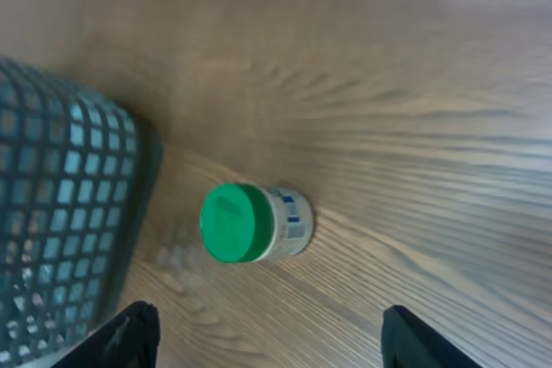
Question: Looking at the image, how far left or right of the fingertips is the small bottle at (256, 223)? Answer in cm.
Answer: left by 1.9

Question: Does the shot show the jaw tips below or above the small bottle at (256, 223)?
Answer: below

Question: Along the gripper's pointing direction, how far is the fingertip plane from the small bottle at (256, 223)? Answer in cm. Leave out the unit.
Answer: 19.0

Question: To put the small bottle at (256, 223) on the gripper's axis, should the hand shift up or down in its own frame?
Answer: down

